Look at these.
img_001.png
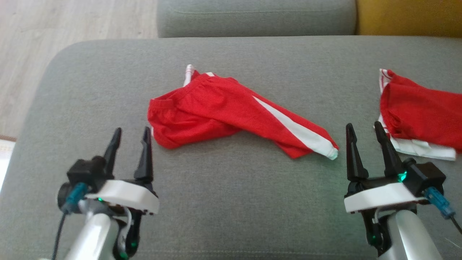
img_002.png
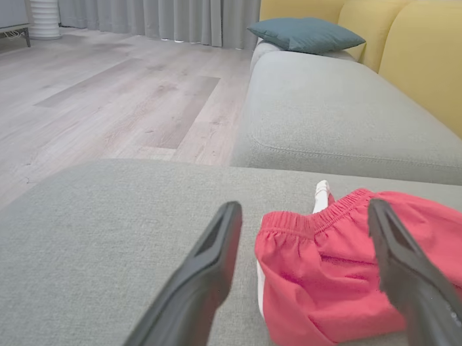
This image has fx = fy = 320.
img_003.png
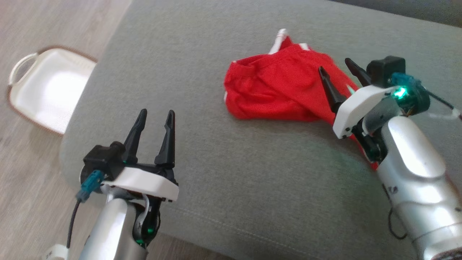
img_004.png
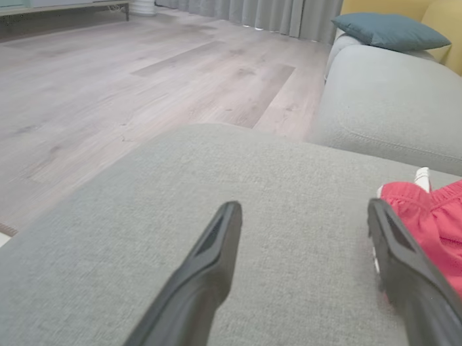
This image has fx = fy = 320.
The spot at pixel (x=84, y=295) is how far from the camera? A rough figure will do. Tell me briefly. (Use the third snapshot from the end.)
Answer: Roughly 27 cm from the viewpoint.
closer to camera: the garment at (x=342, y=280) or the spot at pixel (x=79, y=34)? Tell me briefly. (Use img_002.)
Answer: Should be the garment at (x=342, y=280).
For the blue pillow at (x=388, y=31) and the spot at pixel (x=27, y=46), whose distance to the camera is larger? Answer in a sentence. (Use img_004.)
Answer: I'd go with the spot at pixel (x=27, y=46).
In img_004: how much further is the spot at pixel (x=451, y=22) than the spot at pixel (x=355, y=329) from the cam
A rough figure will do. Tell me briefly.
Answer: Estimated 139 cm.
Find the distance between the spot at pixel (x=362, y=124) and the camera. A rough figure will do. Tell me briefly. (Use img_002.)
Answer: 67 cm, roughly.
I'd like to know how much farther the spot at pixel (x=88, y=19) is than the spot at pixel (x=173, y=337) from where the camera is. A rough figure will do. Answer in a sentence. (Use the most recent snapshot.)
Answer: That's about 267 cm.
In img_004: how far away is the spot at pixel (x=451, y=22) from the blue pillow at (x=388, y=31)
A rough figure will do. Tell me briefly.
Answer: Estimated: 50 cm.
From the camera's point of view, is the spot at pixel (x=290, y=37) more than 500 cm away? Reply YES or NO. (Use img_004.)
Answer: NO
